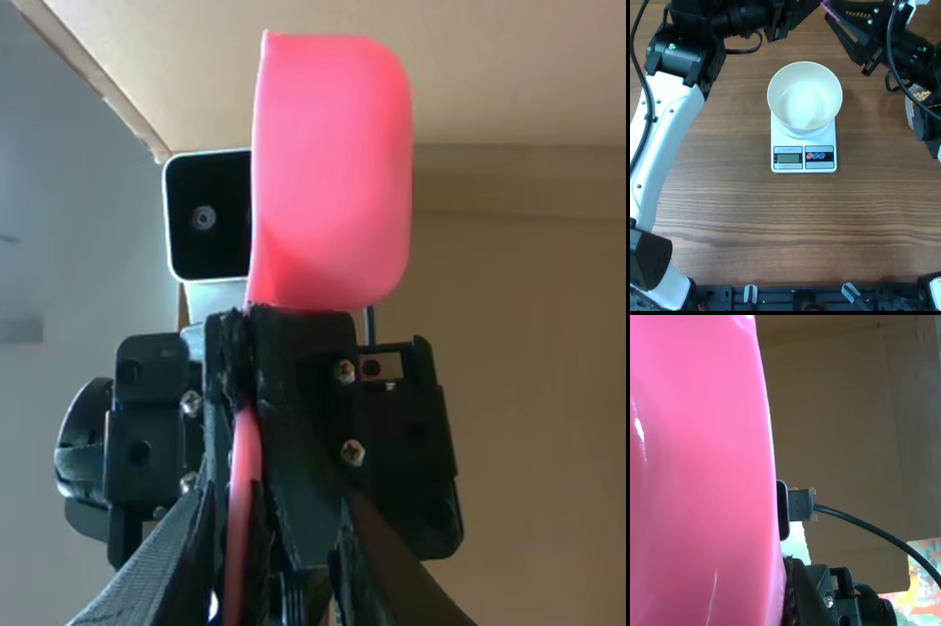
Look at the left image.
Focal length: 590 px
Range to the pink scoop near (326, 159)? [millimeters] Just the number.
118
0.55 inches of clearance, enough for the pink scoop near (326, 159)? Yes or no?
No.
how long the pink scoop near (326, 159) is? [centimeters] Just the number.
5.8
